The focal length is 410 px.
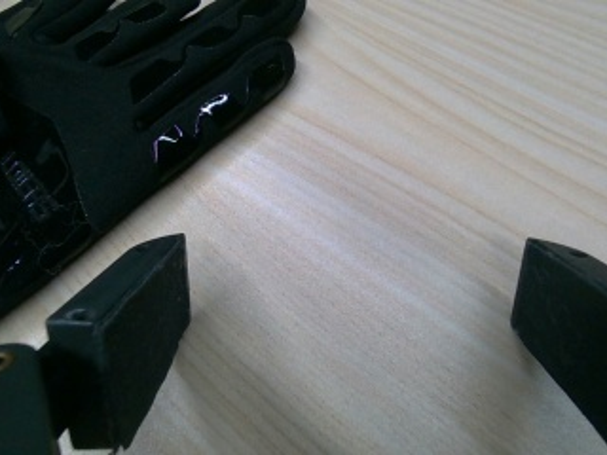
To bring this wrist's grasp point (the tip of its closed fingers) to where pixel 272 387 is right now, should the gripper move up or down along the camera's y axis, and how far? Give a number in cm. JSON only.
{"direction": "down", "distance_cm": 3.1}

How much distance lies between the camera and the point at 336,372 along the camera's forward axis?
3.80 inches

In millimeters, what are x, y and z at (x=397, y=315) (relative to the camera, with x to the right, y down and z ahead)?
(23, 22, 102)

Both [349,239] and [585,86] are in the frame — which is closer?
[349,239]

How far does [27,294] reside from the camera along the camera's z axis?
0.106 meters

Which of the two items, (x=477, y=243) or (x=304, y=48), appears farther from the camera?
(x=304, y=48)

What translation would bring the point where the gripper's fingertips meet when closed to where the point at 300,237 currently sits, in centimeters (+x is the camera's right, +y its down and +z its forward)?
(-1.1, -0.4, 0.2)

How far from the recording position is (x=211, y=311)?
0.343 feet

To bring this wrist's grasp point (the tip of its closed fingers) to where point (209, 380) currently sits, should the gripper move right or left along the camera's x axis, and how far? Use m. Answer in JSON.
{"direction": "left", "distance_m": 0.033}

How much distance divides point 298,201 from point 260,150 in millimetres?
22

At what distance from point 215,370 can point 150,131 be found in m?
0.069

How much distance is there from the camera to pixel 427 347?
9.9 cm

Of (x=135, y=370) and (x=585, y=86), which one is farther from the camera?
(x=585, y=86)

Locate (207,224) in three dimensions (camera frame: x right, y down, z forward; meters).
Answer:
(-0.027, -0.001, 0.117)

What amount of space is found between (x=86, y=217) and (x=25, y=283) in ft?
0.071

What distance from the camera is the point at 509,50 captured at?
149 millimetres

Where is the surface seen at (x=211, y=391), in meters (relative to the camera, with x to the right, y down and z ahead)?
(-0.021, 0.038, 0.095)

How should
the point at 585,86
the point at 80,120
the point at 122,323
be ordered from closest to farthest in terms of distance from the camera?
the point at 122,323 → the point at 80,120 → the point at 585,86

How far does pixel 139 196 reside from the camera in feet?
0.383

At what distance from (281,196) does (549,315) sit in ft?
0.241

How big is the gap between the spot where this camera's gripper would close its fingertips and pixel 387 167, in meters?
0.031

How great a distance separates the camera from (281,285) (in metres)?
0.107

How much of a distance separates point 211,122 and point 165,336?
0.235ft

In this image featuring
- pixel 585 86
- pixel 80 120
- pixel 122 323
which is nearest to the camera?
pixel 122 323

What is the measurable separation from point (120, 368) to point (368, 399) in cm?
5.6

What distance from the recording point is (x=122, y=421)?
61 mm

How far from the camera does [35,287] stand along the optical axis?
0.106m
